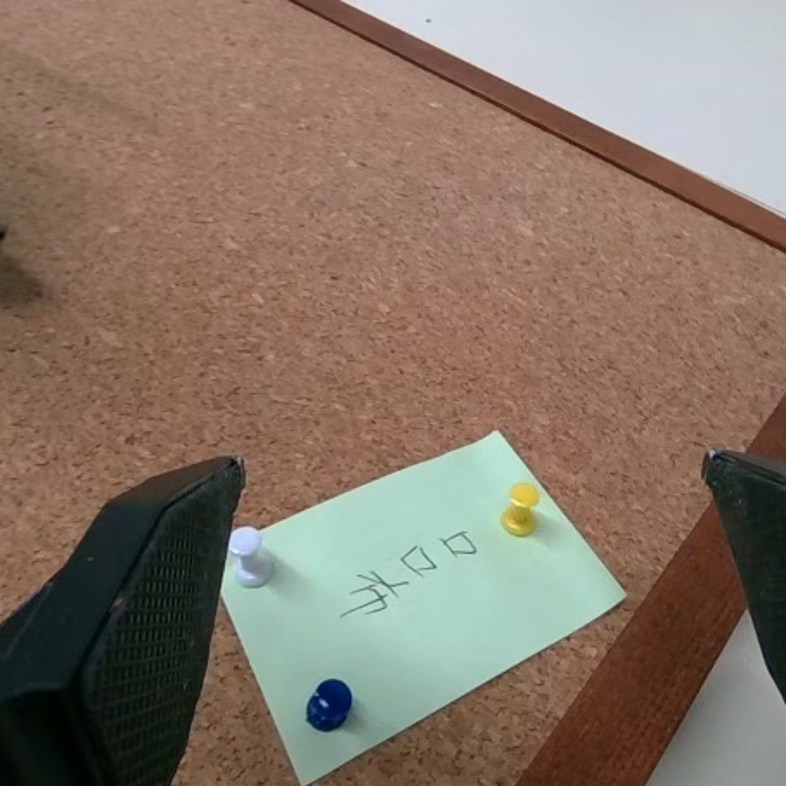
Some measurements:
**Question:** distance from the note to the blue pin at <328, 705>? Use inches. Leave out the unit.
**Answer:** 1.2

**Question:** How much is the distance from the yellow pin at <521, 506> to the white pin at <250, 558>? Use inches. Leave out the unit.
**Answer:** 2.3

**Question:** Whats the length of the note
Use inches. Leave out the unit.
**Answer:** 3.0

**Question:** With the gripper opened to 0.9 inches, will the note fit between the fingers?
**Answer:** No

